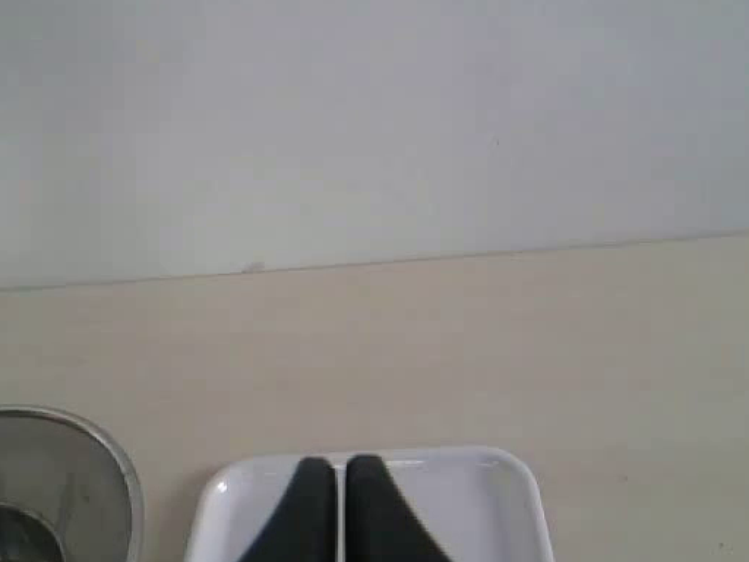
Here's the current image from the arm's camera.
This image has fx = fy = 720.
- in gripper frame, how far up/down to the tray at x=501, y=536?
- 18.7 centimeters down.
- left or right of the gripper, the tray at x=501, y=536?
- Right.
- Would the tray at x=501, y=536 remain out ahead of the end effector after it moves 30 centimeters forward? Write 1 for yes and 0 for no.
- 0
